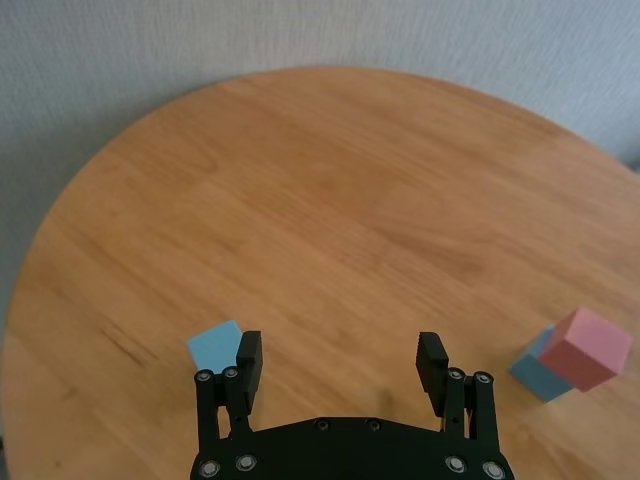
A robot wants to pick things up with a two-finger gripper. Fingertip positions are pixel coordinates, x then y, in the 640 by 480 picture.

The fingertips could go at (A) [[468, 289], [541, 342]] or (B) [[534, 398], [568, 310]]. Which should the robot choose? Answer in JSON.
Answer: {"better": "B", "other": "finger_hits_object"}

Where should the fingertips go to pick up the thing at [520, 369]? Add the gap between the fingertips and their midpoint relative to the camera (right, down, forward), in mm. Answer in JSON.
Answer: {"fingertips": [[525, 330], [609, 389]], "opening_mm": 54, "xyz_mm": [156, 71, 242]}

